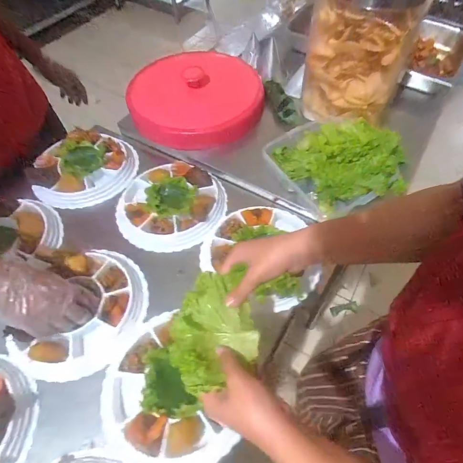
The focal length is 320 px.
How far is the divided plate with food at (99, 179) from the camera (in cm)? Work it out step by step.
Edges: (51, 207), (132, 146)
Real size ≈ 23.3 cm
Size in the image = √((132 - 51)² + (207 - 146)²) = 101 px
Depth = focal length × real size / size in the image = 320 × 23.3 / 101 = 73.8 cm
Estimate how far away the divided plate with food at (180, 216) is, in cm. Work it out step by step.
Edges: (116, 207), (227, 207)
Real size ≈ 23.5 cm
Size in the image = 227 - 116 = 111 px
Depth = focal length × real size / size in the image = 320 × 23.5 / 111 = 67.7 cm
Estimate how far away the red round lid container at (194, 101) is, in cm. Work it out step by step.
Edges: (125, 100), (264, 100)
Real size ≈ 35.6 cm
Size in the image = 264 - 125 = 139 px
Depth = focal length × real size / size in the image = 320 × 35.6 / 139 = 82.0 cm
